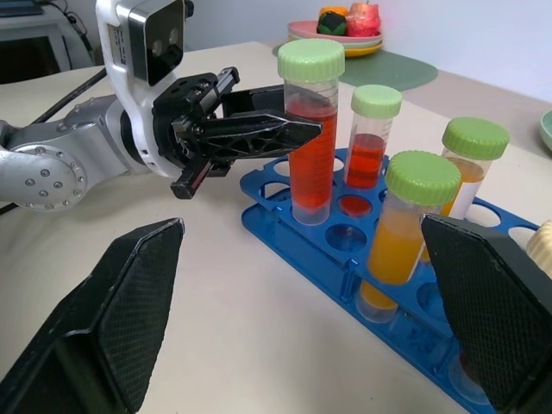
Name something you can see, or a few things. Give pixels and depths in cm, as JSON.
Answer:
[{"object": "red tube", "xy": [310, 147], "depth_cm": 20.1}]

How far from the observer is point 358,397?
0.638 ft

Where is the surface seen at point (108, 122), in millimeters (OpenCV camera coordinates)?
(-112, -59, 235)

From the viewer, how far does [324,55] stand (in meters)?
0.17

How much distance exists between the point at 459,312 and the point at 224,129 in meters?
0.15

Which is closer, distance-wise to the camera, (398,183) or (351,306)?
(398,183)

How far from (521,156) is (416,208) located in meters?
0.34

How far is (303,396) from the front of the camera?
19.4 centimetres

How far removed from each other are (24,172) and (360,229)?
0.24 metres

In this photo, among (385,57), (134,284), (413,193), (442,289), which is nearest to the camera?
(134,284)

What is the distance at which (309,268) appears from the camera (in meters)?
0.25

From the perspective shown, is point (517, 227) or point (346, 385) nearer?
point (346, 385)

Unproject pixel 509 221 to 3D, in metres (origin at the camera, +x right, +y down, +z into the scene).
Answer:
(0.181, 0.011, 0.251)

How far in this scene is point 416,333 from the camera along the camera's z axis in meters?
0.21

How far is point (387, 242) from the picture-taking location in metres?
0.19

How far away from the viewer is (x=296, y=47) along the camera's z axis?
0.600 ft

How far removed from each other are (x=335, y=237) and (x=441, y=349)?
9.4 cm

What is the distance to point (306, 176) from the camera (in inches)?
8.56
